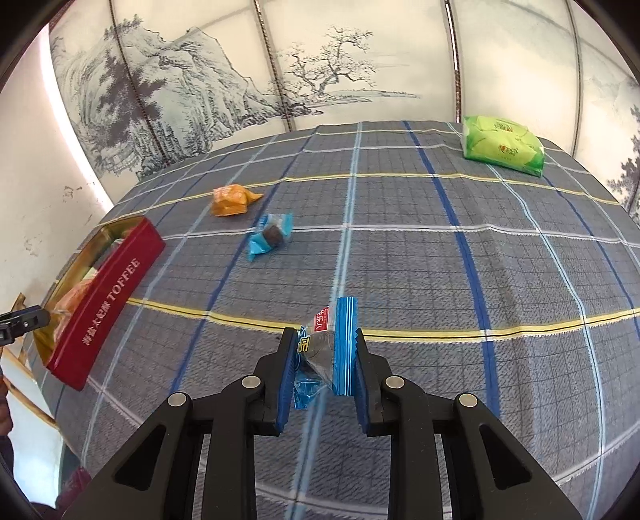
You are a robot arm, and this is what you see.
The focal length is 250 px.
What's the depth to the small blue candy at <270, 236>? A rough figure will do.
Approximately 21 cm.
Which is nearer in depth, the grey plaid cloth at <440, 280> or the orange packet at <232, 199>?
The grey plaid cloth sits closer.
Can you measure the grey plaid cloth at <440, 280> to the green packet at <502, 146>? A rough figure will do.
Close to 26 cm.
Given the point at <504, 354> and the green packet at <502, 146>, return the one farther from the camera.
The green packet at <502, 146>, it's more distant.
Depth of the point at <334, 221> from the viewer? A rough figure will do.
Roughly 24 cm.
